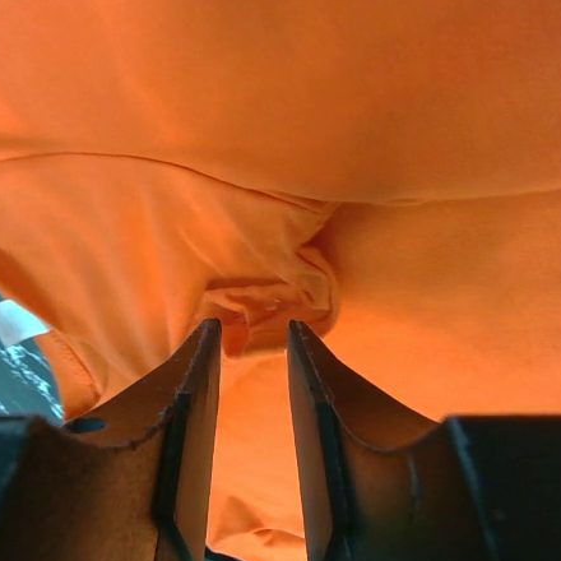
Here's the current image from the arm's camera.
To tow the white sewn-in label at (12, 320) closer to the centre of the photo, which side of it should the rope be tied to, left or right? right
If the gripper visits the white sewn-in label at (12, 320) and then comes home, is the homeward part of the trip rightward as seen from the wrist camera? yes
Which side of the orange t-shirt at (399, 154) do I nudge, left or right, so it ends up closer to the middle of the image? right
